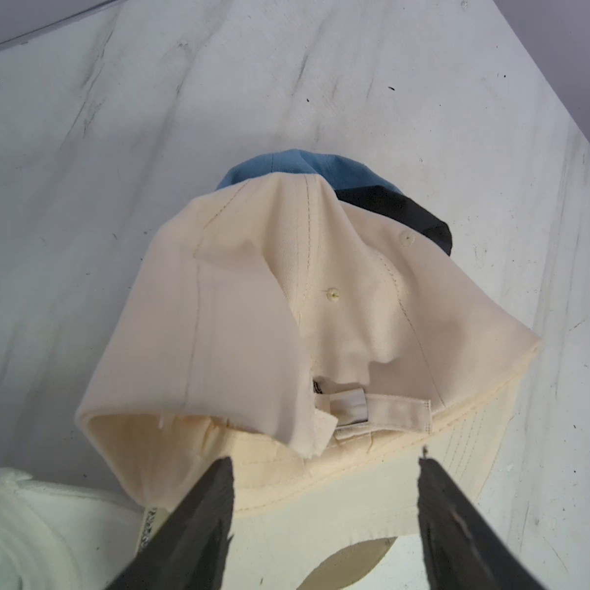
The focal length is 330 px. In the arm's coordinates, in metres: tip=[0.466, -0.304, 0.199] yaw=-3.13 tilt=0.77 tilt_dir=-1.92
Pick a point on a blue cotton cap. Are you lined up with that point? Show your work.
Blue cotton cap: pixel (304, 163)
Where the gripper would land if lowered vertically: (258, 415)
Offset right in the picture ≈ 0.021 m
Offset up in the picture ≈ 0.177 m
Picture right, in the arm's axes = (cos(yaw), sin(yaw)) = (cos(-3.13), sin(-3.13)) = (-1.000, -0.012)
Picture up, in the arm's axes = (-sin(yaw), cos(yaw)) = (0.012, -1.000)
Move = offset right × picture right + offset up × picture up = 0.021 × (-1.000, -0.012) + 0.177 × (0.012, -1.000) = (-0.019, -0.177) m
Goal = tip + move = (0.466, -0.304) + (-0.019, -0.177) = (0.447, -0.481) m
Distance to move = √((-0.019)² + (-0.177)²) = 0.178 m
Lined up (within 0.02 m)? 0.178 ≥ 0.02, so no
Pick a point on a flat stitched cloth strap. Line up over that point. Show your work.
Flat stitched cloth strap: pixel (404, 414)
Where the gripper would land if lowered vertically: (258, 415)
Offset right in the picture ≈ 0.067 m
Offset up in the picture ≈ 0.008 m
Picture right, in the arm's axes = (cos(yaw), sin(yaw)) = (cos(-3.13), sin(-3.13)) = (-1.000, -0.012)
Picture up, in the arm's axes = (-sin(yaw), cos(yaw)) = (0.012, -1.000)
Move = offset right × picture right + offset up × picture up = 0.067 × (-1.000, -0.012) + 0.008 × (0.012, -1.000) = (-0.067, -0.009) m
Goal = tip + move = (0.466, -0.304) + (-0.067, -0.009) = (0.399, -0.313) m
Distance to move = √((-0.067)² + (-0.009)²) = 0.068 m
Lined up to begin with (within 0.02 m)? 0.068 ≥ 0.02, so no
